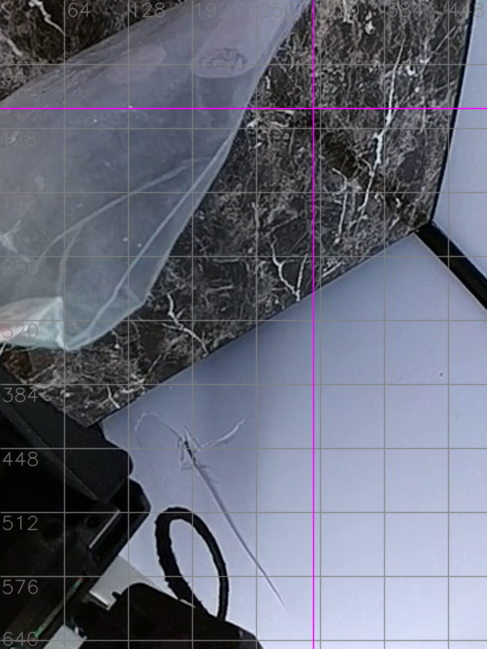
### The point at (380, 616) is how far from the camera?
Roughly 63.6 cm

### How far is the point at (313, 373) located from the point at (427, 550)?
Roughly 35.6 cm

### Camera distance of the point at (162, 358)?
Roughly 72.9 cm

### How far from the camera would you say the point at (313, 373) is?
Roughly 83.7 cm

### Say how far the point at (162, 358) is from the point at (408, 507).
Roughly 45.0 cm

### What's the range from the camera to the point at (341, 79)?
Roughly 48.0 cm

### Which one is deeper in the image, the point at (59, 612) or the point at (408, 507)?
The point at (408, 507)

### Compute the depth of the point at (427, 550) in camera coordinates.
Roughly 67.3 cm

